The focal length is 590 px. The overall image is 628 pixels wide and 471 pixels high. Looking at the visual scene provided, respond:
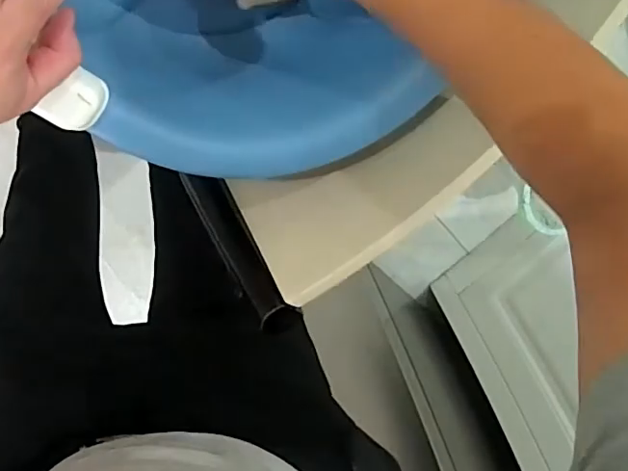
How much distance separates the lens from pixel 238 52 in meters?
0.474

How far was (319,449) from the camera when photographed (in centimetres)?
45.0

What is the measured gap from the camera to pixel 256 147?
1.273 ft

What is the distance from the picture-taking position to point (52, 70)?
0.958 feet

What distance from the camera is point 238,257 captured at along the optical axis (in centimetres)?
46.2

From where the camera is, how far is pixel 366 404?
0.979m

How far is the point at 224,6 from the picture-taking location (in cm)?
47.2

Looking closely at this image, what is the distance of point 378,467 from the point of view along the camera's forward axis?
0.481 meters
